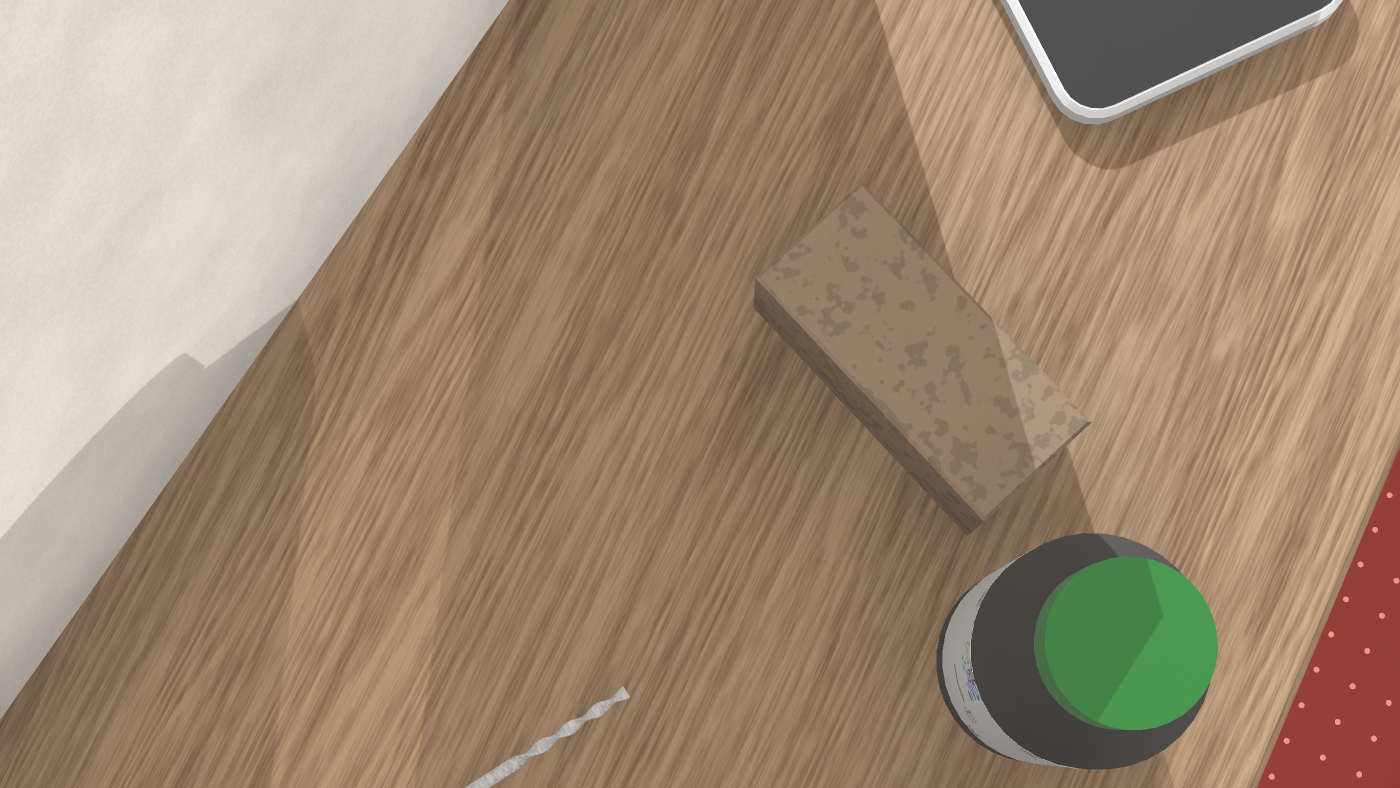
(1) which one closer to camera, the spot at (250, 379) or the bottle seen at (1078, 654)?
Solution: Looks like the bottle seen at (1078, 654).
(2) Compared with the spot at (956, 622), is the spot at (82, 27) farther from the camera?
Solution: no
(3) Are the camera and the box seen at (916, 359) more than 32 in apart?
Solution: no
(4) Guess how far the spot at (67, 500) is from the lens. (Unit: inches)
Solution: The depth is 16.8 in.
(5) Estimate the distance from the camera to the spot at (719, 527). (Unit: inches)
Solution: Roughly 18.7 in.
(6) is the spot at (1260, 737) closer than 8 in to the camera
Solution: no
(7) Distance from the bottle seen at (1078, 654) to the box seen at (916, 359) (inches)?
Solution: 4.2 in
(8) How far off is the spot at (1083, 772) from the spot at (1260, 737) (inches)?
Solution: The distance is about 1.6 in.
